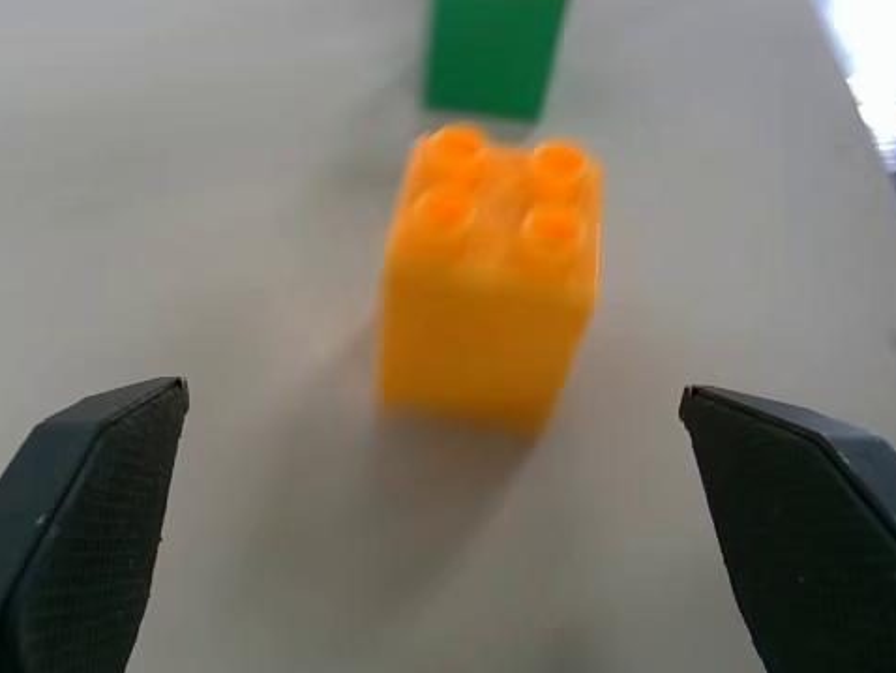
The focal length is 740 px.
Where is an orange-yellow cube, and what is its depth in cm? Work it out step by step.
Position in the image: (493, 240)
Endpoints: (387, 258), (595, 296)
Size in pixels = √((595 − 387)² + (296 − 258)²) = 211 px
Real size ≈ 3.2 cm
Distance from the camera = focal length × real size ÷ size in pixels = 740 × 3.2 ÷ 211 = 11.2 cm
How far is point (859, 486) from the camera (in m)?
0.068
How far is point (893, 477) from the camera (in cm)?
6.9
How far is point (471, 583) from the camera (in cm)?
12.2
